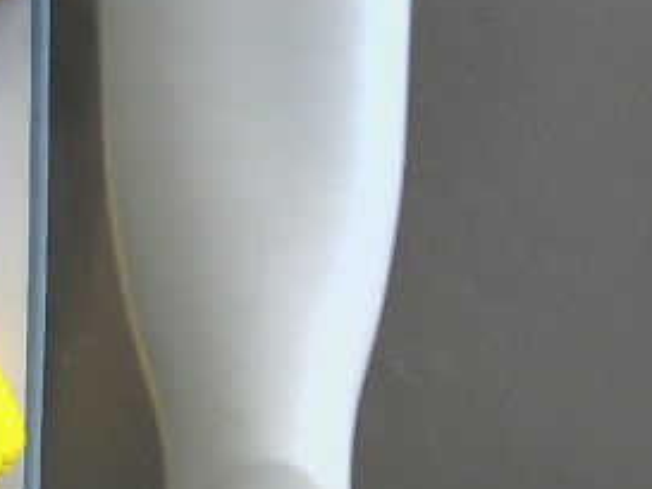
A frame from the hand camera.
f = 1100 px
(1) Which is nearer in depth, the point at 433,168 or the point at 354,201?
A. the point at 433,168 B. the point at 354,201
Solution: B
(2) Judge whether the point at 96,285 lies more than 18 centimetres away from the camera.
A. Yes B. No
Solution: A
(3) From the viewpoint of this shot, is the point at 170,487 under 16 centimetres away?
A. No B. Yes
Solution: B
(4) Tell me the distance between the point at 285,72 and the point at 354,201.
A. 1.6 centimetres B. 3.3 centimetres
Solution: A
(5) Can you tell if the point at 216,230 is closer to the camera than the point at 488,459?
A. No B. Yes
Solution: B
